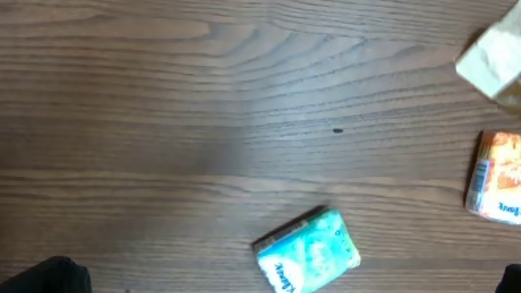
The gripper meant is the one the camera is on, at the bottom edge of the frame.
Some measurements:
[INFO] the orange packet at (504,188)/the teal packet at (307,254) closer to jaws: The teal packet
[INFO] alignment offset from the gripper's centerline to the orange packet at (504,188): Right 7.3 inches / down 5.2 inches
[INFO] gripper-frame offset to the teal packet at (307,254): Right 0.6 inches / down 6.5 inches / forward 7.6 inches
